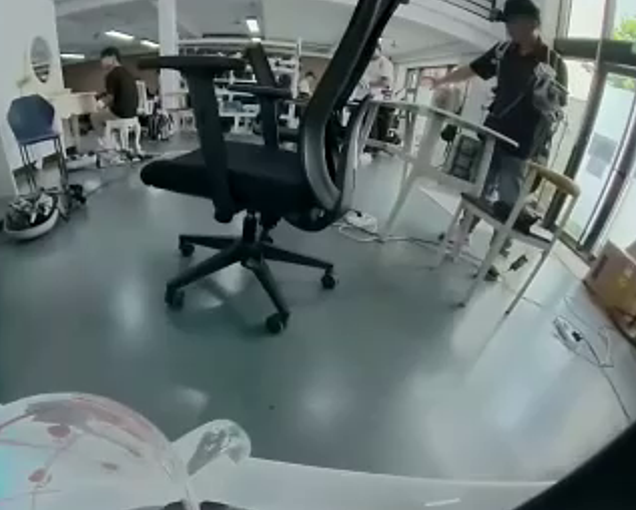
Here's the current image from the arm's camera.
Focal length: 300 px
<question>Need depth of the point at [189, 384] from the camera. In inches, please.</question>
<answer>27.5</answer>
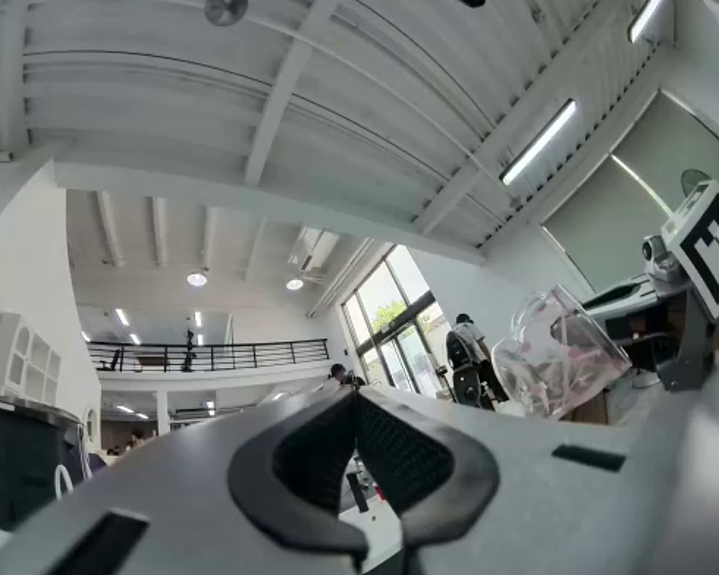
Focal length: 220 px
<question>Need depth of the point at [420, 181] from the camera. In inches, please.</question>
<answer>81.5</answer>
